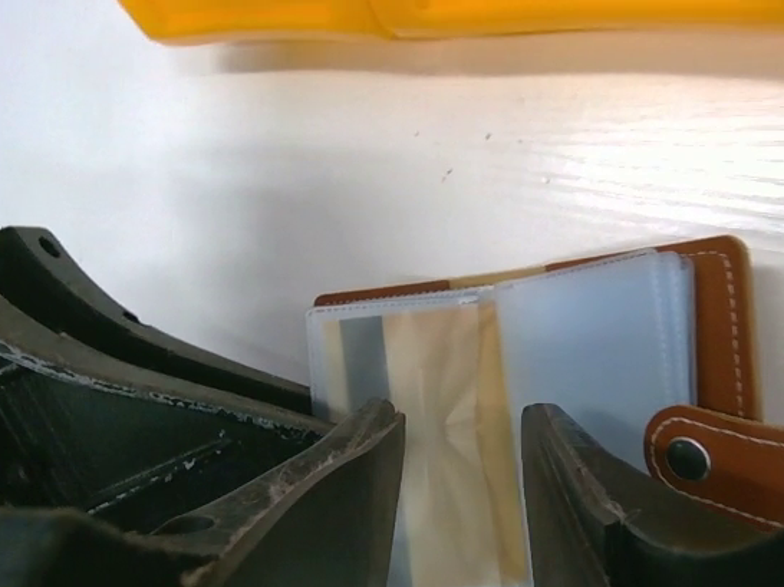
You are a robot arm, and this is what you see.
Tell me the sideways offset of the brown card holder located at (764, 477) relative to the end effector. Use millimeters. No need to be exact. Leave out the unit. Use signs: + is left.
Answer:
-62
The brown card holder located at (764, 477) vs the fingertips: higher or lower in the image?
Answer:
lower
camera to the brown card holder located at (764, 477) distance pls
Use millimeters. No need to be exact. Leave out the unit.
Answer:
124
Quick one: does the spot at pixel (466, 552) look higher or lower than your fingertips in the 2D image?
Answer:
lower
